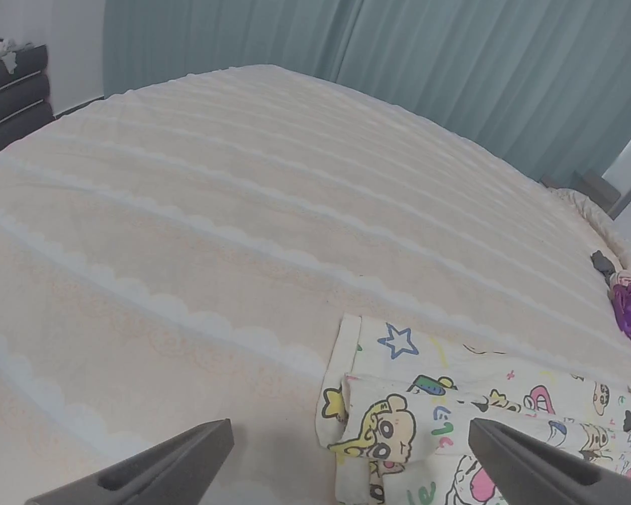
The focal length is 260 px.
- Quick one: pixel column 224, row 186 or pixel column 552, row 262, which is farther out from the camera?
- pixel column 552, row 262
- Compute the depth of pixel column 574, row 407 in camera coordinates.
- 0.137 metres
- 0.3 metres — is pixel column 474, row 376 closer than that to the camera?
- yes
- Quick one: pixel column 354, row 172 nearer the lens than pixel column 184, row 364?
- no
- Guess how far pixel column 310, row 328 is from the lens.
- 0.155 metres
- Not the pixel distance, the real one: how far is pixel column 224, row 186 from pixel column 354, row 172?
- 0.174 metres
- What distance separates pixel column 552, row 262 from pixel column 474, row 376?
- 0.373 metres
